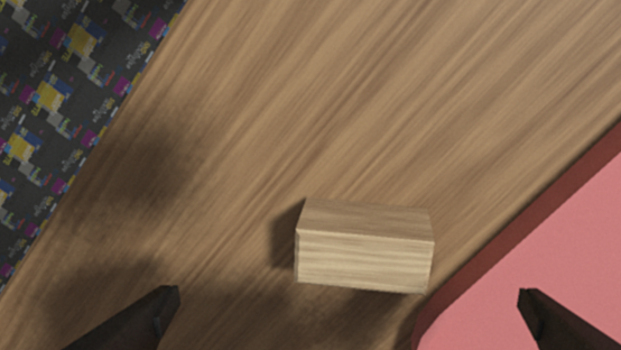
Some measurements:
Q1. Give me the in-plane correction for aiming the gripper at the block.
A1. 0.4 cm right; 0.5 cm up

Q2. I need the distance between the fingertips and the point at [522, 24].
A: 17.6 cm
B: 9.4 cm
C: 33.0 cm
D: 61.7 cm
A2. B

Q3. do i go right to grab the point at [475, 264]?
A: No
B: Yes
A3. B

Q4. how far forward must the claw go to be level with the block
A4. 1.8 cm

